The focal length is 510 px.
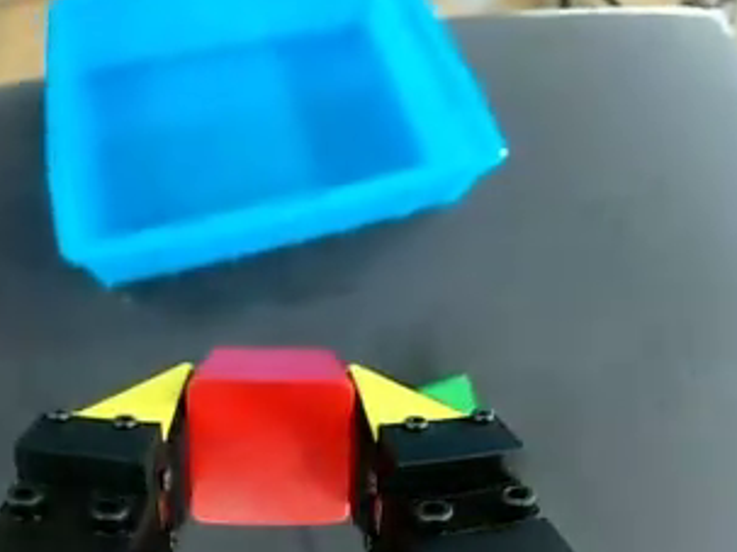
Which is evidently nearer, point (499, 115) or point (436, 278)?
point (436, 278)

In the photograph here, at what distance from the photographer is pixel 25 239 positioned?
0.829 ft

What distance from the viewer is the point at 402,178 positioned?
248 millimetres

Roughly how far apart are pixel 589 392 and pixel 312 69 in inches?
11.50

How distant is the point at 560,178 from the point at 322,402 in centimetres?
31.9

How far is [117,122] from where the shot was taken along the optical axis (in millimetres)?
284

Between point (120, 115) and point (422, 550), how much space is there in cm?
30.8

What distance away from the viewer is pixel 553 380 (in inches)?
12.44

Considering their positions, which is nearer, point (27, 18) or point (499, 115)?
point (499, 115)

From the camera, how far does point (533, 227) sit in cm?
34.4

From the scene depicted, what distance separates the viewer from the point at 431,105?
30.8 cm

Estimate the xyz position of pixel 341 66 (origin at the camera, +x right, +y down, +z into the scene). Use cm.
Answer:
(-1.6, -14.5, 33.7)

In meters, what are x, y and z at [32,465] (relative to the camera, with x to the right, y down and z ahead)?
(-0.053, 0.035, 0.068)

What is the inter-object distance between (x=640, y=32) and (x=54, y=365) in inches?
23.58

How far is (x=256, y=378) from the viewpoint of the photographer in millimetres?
98

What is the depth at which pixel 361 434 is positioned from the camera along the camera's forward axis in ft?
0.325

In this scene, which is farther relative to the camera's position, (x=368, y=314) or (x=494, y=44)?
(x=494, y=44)

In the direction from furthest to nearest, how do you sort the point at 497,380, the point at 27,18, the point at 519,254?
1. the point at 27,18
2. the point at 519,254
3. the point at 497,380

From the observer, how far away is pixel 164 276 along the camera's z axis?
0.891 feet

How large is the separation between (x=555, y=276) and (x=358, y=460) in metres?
0.273

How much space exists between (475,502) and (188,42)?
0.324 m

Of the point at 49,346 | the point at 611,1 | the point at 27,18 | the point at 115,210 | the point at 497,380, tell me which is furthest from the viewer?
the point at 611,1

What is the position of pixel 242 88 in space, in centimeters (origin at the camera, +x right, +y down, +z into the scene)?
(-8.2, -12.2, 31.3)
